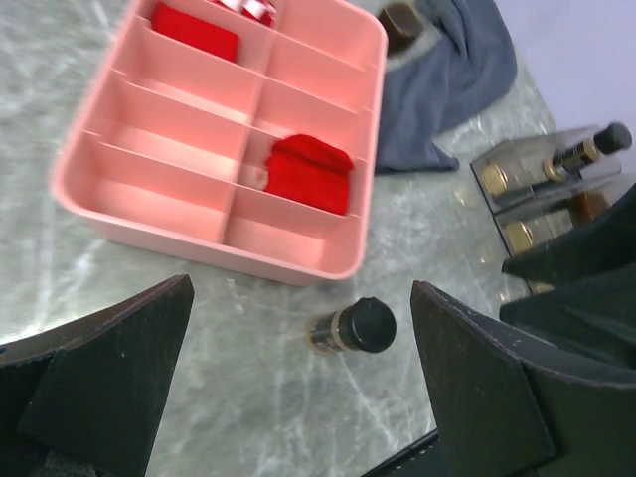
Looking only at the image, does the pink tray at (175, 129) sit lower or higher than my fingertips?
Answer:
higher
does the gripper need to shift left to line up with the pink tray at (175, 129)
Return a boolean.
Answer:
true
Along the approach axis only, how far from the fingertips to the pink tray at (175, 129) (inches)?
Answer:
9.0
